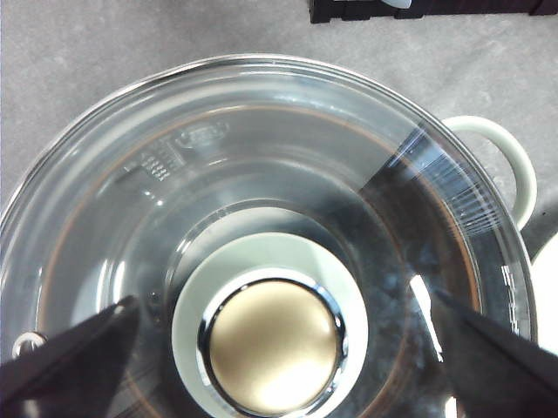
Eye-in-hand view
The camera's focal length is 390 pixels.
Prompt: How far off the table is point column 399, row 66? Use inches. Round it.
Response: 0

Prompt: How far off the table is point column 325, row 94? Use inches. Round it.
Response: 5

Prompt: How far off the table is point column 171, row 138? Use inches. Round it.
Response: 5

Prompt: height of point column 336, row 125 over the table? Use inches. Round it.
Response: 5

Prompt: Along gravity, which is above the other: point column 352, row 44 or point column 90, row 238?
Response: point column 90, row 238

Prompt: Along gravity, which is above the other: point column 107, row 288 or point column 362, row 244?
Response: point column 107, row 288

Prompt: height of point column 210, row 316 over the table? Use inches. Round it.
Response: 8

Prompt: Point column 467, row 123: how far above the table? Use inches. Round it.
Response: 5

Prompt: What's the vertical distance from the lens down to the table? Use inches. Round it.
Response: 12

